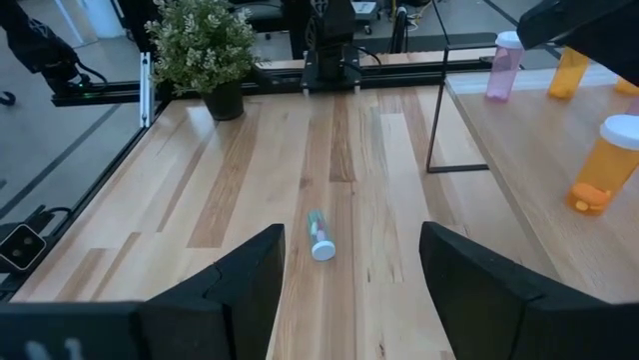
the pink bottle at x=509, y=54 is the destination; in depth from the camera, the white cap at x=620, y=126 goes farther
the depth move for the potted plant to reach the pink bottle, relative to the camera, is closer
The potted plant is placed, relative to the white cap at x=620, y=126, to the left in this shot.
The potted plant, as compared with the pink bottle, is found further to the left in the image.
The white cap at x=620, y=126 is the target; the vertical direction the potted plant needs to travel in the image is down.
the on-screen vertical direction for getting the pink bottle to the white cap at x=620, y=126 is down
